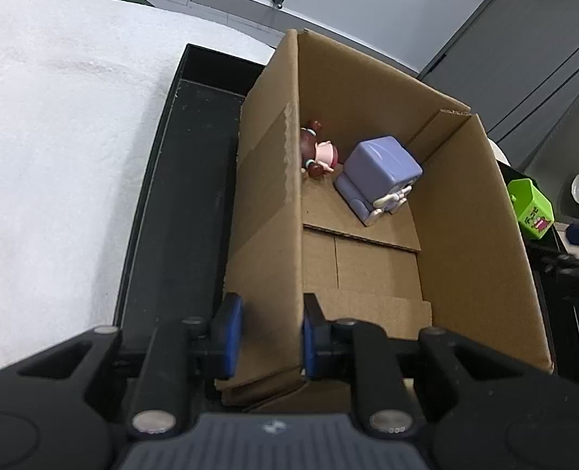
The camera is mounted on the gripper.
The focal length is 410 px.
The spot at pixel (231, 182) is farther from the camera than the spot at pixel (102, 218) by 5.2 cm.
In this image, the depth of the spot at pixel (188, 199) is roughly 24.5 cm.
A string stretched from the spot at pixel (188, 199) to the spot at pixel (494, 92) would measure 126.6 cm.
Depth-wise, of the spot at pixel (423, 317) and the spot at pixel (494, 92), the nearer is the spot at pixel (423, 317).
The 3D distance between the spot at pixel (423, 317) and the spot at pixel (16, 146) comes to 28.3 cm.
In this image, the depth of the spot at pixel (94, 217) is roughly 21.5 cm.
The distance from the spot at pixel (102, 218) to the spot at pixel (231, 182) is 9.0 cm.
